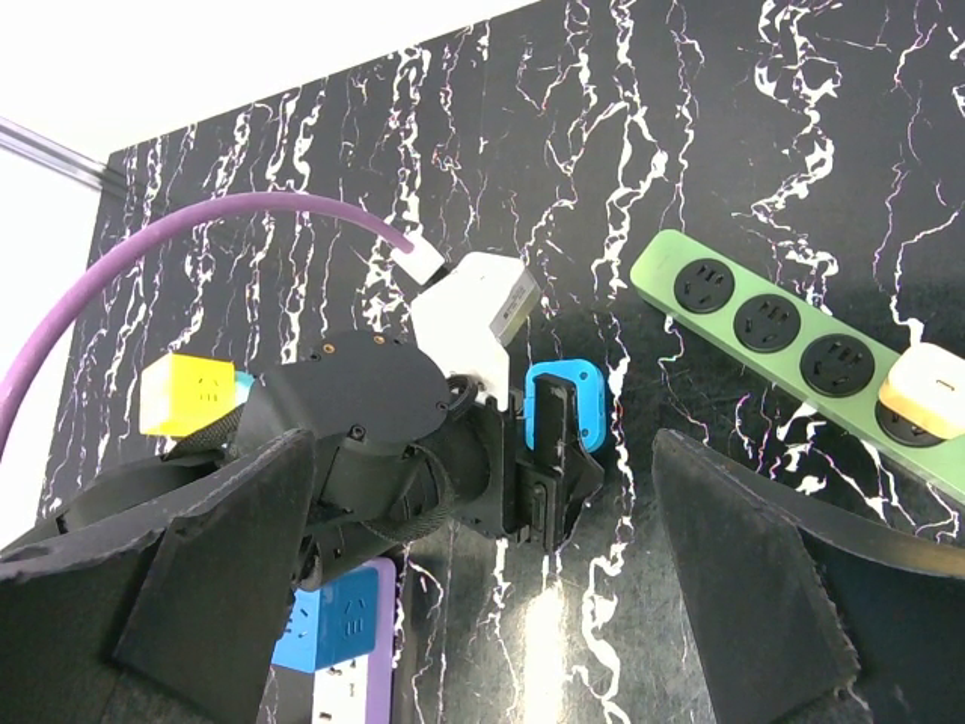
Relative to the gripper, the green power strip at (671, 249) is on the right.
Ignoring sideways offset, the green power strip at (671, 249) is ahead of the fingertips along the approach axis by 9.0 inches.
